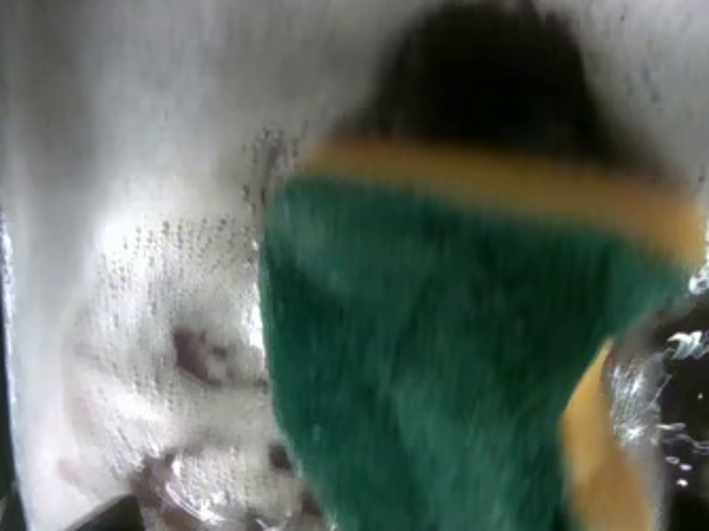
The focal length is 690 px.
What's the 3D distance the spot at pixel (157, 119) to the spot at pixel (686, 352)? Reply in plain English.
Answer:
The spot at pixel (686, 352) lies at a distance from the spot at pixel (157, 119) of about 106 mm.
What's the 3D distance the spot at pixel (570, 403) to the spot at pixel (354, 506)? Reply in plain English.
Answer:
The spot at pixel (354, 506) lies at a distance from the spot at pixel (570, 403) of about 38 mm.
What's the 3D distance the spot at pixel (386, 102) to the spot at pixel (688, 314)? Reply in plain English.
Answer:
The spot at pixel (688, 314) lies at a distance from the spot at pixel (386, 102) of about 65 mm.
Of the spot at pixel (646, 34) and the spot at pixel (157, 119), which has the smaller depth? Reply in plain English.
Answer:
In the depth comparison of the spot at pixel (646, 34) and the spot at pixel (157, 119), the closer one is the spot at pixel (646, 34).
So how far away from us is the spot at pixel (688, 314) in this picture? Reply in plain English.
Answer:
The range from the camera to the spot at pixel (688, 314) is 118 mm.
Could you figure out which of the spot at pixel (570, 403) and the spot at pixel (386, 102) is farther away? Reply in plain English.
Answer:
Between the spot at pixel (570, 403) and the spot at pixel (386, 102), the more distant from the lens is the spot at pixel (386, 102).
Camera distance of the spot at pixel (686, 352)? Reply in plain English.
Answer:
The camera's distance to the spot at pixel (686, 352) comes out to 121 mm.
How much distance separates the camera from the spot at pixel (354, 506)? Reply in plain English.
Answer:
From the lens, the spot at pixel (354, 506) is about 108 mm away.
